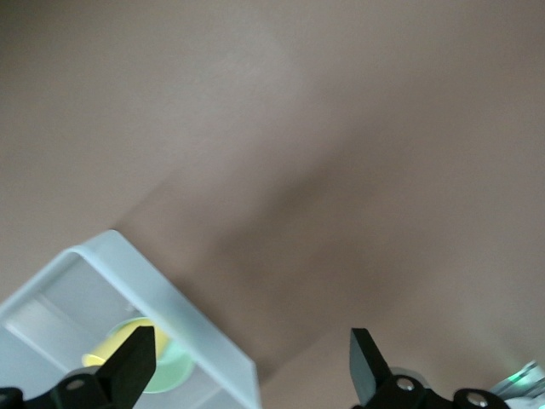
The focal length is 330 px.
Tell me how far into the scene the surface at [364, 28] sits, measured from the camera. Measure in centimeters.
Approximately 40.6 cm.
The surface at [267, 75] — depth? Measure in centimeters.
Approximately 41.2 cm.
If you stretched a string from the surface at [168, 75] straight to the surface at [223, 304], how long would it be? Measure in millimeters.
Approximately 322 mm.
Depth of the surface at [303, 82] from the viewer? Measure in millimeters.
Approximately 417 mm.
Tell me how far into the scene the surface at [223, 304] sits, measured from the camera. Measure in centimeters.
Approximately 48.7 cm.
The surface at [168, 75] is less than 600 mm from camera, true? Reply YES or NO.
YES.
